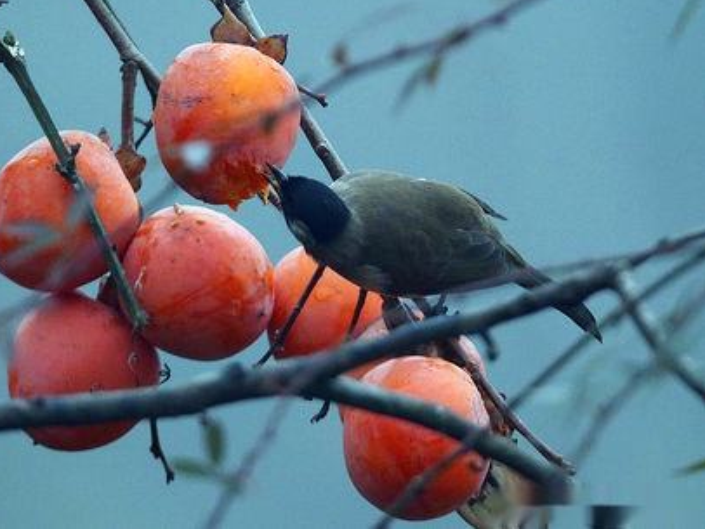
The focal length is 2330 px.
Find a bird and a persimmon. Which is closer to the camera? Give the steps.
Bird: pixel (407, 235), depth ≈ 132.0 cm
Persimmon: pixel (224, 120), depth ≈ 101.7 cm
Depths: 101.7 < 132.0
Closer: persimmon
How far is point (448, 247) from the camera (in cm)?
132.3
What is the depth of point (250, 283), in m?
1.032
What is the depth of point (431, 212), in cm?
136.8
